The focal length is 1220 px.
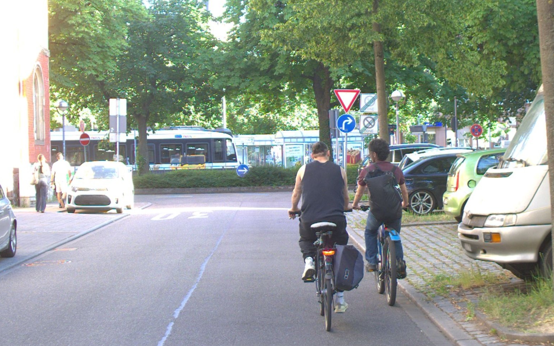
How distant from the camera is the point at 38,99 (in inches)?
1569

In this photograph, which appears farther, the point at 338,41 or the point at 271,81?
the point at 271,81

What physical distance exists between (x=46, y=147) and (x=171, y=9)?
17.1 metres

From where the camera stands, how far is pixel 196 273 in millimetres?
16523

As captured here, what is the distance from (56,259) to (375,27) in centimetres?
787

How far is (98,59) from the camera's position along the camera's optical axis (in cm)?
4789

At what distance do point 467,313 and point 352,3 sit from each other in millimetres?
12680

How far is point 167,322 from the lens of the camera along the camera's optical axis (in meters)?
11.8

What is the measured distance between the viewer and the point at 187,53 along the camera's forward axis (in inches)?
2170

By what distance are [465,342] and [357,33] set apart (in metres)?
16.1

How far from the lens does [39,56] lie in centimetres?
4036

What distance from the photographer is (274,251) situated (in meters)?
20.1

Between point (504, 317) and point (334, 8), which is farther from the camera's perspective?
point (334, 8)

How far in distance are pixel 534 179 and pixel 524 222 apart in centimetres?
44

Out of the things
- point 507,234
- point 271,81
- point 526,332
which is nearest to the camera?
point 526,332

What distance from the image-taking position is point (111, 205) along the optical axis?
34824 mm

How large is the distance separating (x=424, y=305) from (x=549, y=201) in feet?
6.33

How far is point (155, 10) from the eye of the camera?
158ft

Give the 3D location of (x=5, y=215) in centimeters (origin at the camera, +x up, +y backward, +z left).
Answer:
(-65, -1876, 416)

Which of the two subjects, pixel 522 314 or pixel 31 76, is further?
pixel 31 76

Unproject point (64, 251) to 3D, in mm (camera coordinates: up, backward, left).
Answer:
(-1385, -21602, 3745)

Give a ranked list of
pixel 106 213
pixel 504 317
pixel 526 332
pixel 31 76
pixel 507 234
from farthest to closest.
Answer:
1. pixel 31 76
2. pixel 106 213
3. pixel 507 234
4. pixel 504 317
5. pixel 526 332

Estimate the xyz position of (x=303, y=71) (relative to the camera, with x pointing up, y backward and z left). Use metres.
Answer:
(4.62, -56.23, -1.19)
